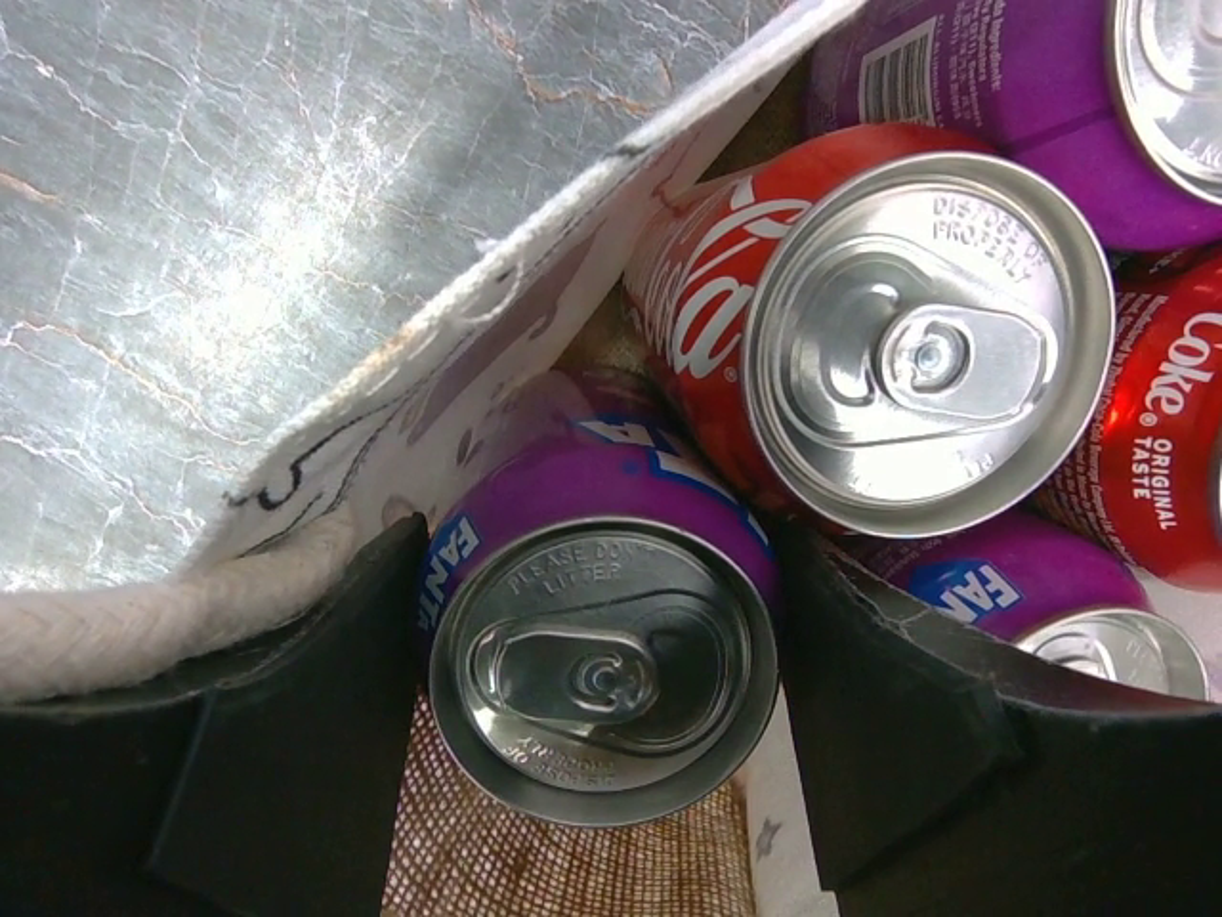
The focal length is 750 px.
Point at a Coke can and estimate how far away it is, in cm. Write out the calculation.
Pixel: (871, 314)
Edge pixels: (685, 415), (1098, 249)
Size in the image = √((1098 - 685)² + (415 - 249)²) = 445 px
Actual size ≈ 6.2 cm
Depth = focal length · actual size / size in the image = 750 · 6.2 / 445 = 10.4 cm
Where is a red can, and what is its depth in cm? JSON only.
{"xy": [1135, 488], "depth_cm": 11.6}
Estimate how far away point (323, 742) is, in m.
0.089
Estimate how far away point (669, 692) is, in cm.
11.3
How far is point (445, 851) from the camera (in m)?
0.134
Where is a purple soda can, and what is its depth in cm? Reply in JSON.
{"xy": [1093, 90], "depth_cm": 9.9}
